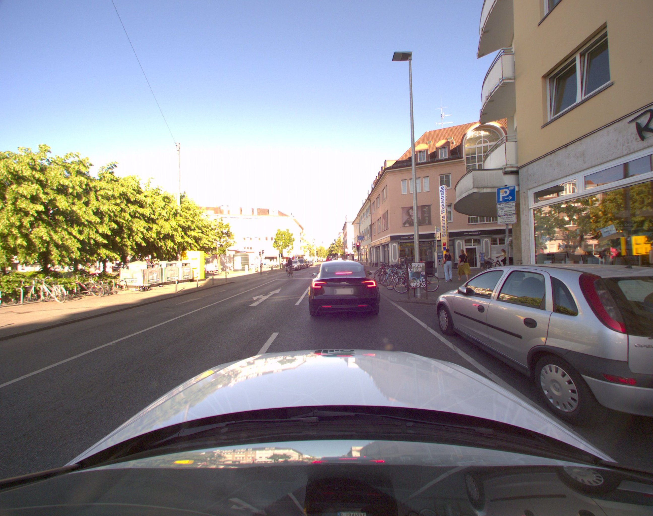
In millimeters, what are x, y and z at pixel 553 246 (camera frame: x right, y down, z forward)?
(7214, -338, 7930)

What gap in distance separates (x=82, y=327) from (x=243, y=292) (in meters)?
6.14

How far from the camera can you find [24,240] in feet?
31.1

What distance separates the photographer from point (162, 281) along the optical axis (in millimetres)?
15738

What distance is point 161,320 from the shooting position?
6674 mm

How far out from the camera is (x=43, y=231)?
9.79 m

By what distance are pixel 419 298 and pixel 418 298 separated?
0.20ft

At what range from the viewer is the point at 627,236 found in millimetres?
5763

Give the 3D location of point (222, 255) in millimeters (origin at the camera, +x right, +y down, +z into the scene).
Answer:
(-18201, -241, 40902)

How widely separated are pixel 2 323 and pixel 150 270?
7.80m

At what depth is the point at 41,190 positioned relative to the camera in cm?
996

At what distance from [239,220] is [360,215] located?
44.8 metres

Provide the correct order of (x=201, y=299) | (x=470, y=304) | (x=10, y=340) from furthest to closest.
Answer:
(x=201, y=299) → (x=10, y=340) → (x=470, y=304)

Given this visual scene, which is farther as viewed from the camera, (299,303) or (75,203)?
(75,203)

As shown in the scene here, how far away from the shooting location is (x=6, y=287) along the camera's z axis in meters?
9.55

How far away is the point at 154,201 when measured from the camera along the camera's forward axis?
16.3 meters

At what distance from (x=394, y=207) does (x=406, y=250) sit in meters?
6.51

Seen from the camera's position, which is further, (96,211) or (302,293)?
(96,211)

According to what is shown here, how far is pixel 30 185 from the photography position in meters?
10.0

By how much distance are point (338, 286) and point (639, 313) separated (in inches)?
176

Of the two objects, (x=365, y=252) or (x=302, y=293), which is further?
(x=365, y=252)

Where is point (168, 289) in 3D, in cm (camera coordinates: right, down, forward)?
(-973, 193, 1461)

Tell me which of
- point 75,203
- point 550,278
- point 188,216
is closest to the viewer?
point 550,278
